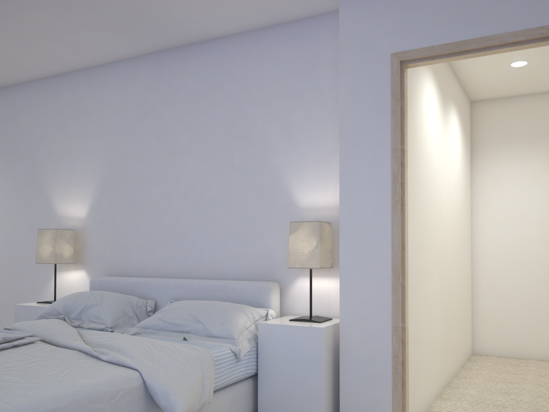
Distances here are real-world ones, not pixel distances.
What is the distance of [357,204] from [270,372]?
3.47 ft

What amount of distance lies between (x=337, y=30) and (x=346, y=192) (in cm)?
110

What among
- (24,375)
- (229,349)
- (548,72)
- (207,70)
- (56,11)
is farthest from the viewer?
(548,72)

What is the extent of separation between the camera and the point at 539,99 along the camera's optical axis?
503cm

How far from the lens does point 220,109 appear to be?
371 centimetres

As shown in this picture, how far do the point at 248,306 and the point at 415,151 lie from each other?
4.47ft

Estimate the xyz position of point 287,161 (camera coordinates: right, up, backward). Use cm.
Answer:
(9, 29, -343)

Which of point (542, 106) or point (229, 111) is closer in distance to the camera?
point (229, 111)

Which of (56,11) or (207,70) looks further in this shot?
(207,70)

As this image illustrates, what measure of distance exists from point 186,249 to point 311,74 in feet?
4.86

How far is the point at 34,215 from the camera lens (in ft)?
15.0

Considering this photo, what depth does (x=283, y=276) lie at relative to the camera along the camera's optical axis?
3379mm

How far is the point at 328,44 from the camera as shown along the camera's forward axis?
3356mm

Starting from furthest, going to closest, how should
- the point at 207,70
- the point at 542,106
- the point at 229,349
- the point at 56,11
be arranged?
the point at 542,106, the point at 207,70, the point at 56,11, the point at 229,349

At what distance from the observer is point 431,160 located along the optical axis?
3568 millimetres

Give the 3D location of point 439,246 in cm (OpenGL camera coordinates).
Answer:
(119, -29, -377)

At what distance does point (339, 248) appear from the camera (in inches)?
114

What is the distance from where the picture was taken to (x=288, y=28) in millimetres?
3502

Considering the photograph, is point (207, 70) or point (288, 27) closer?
point (288, 27)

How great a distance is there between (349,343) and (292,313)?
1.93 feet

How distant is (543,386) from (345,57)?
2848mm

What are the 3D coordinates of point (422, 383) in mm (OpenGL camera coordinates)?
(917, -1094, -3193)

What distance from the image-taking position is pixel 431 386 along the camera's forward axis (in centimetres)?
340
